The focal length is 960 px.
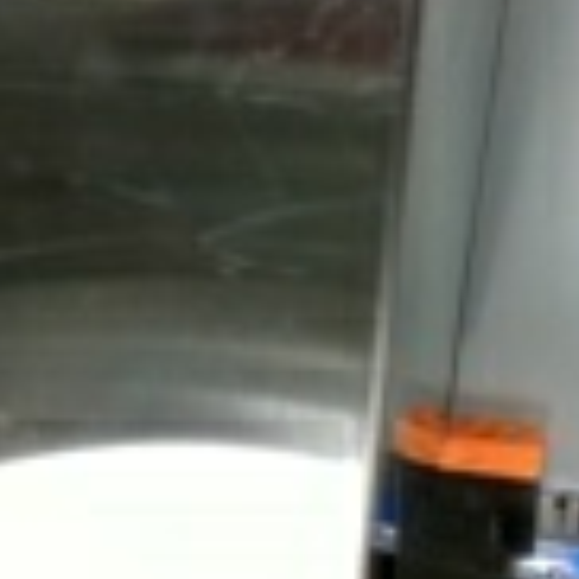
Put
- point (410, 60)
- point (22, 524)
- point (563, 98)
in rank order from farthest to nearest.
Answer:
point (563, 98) → point (22, 524) → point (410, 60)

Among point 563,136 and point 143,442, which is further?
point 563,136

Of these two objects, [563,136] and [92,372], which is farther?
[563,136]

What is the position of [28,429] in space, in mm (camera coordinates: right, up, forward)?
(-35, -19, 131)

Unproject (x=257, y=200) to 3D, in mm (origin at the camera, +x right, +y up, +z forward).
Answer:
(-4, 11, 114)

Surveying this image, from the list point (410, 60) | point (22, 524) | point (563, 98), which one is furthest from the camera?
point (563, 98)

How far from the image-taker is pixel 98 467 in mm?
132

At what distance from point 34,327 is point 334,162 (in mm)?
44

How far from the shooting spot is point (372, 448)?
0.420 ft

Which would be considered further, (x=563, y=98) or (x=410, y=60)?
(x=563, y=98)

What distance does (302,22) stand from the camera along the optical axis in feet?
0.342

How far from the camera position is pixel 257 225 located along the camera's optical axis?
116mm

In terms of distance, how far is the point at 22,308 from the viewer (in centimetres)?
12.3

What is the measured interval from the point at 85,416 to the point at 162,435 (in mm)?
10

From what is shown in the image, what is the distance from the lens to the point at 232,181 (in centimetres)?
11.3

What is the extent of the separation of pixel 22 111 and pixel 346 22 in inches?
1.50

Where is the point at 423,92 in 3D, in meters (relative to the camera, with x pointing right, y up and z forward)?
(0.040, 0.059, 0.292)

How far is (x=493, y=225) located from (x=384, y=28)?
9.07 inches

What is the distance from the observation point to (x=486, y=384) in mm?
350

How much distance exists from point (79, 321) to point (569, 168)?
0.230 m

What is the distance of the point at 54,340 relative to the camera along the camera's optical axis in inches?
4.90

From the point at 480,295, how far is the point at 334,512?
0.705 ft

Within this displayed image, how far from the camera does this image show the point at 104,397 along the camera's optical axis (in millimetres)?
128
